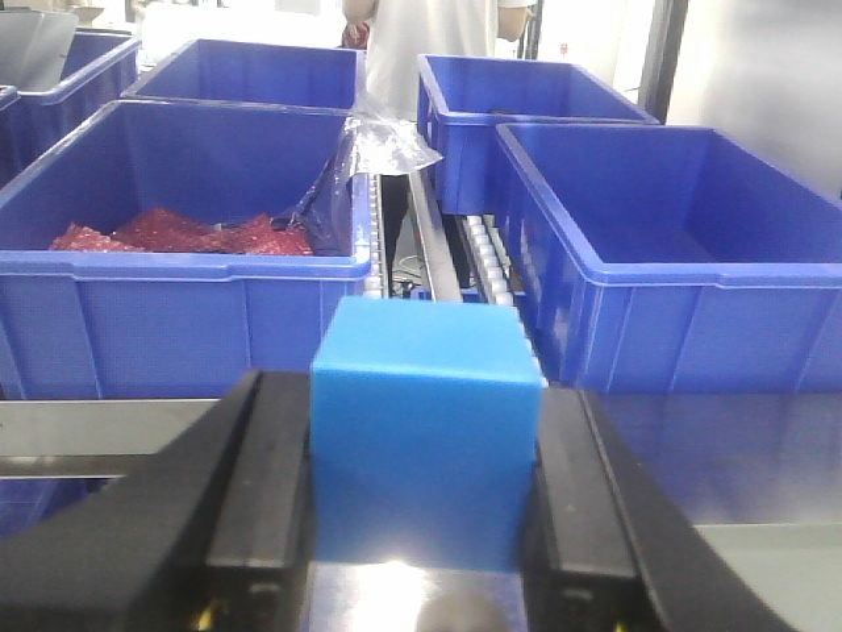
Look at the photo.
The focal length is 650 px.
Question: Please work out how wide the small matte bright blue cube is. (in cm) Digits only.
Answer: 3.2

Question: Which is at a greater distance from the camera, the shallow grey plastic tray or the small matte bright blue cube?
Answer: shallow grey plastic tray

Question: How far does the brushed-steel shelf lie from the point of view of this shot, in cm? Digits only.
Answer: 61.8

